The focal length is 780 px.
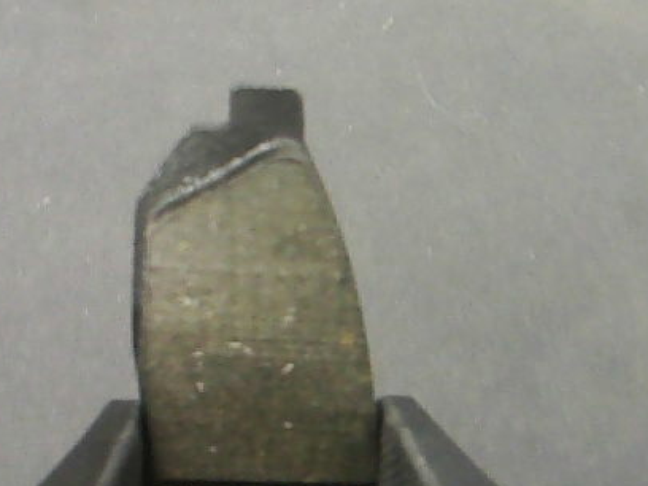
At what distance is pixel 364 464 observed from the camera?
11.6cm

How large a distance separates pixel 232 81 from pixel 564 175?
15.7 centimetres

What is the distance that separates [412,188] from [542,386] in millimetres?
100

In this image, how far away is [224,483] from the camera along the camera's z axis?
0.374 feet

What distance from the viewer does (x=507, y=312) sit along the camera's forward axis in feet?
1.018

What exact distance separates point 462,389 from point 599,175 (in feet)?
0.414

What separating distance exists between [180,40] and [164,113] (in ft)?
0.172

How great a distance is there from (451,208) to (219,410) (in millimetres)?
238

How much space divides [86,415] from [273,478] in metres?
0.172

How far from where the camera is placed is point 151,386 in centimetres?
11.3

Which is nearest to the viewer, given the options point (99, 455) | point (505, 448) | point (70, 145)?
point (99, 455)

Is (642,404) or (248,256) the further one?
(642,404)

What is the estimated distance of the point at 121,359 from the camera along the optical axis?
28.1cm

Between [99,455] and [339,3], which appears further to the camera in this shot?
[339,3]

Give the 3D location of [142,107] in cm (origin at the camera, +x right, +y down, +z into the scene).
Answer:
(-8.4, -6.3, 35.9)

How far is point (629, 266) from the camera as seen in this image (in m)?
0.328

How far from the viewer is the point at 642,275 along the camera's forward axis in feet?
1.069

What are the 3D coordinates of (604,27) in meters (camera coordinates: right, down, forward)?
(0.142, -0.110, 0.416)

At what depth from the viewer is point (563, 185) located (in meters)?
0.350

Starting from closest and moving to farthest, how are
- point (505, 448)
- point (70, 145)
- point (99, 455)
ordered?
point (99, 455) → point (505, 448) → point (70, 145)

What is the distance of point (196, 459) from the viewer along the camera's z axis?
0.113 m

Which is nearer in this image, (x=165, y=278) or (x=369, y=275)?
(x=165, y=278)

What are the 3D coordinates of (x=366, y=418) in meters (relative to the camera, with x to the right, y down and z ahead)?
(0.006, 0.026, 0.116)
